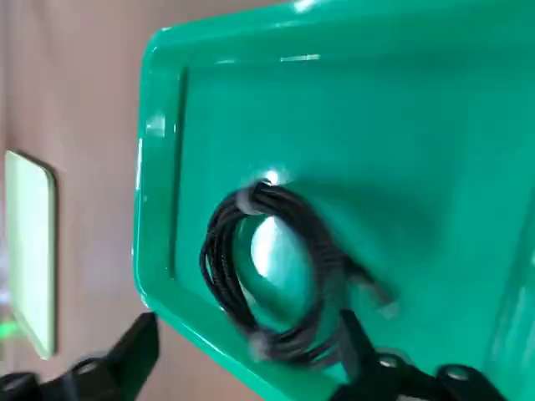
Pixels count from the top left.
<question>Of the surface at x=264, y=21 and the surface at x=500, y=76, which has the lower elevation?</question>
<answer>The surface at x=500, y=76.</answer>
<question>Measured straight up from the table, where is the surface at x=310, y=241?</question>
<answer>3.5 cm.</answer>
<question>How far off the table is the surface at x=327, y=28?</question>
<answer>2.1 cm.</answer>
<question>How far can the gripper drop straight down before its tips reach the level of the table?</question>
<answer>8.6 cm.</answer>
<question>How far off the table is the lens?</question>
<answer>19.7 cm.</answer>
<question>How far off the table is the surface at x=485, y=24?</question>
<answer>1.6 cm.</answer>
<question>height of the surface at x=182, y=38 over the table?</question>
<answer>2.8 cm.</answer>
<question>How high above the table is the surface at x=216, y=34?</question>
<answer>2.7 cm.</answer>
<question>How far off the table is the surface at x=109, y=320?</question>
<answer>0.0 cm.</answer>
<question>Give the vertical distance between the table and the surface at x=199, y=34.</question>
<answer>2.8 cm.</answer>
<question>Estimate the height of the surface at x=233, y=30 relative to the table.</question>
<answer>2.6 cm.</answer>
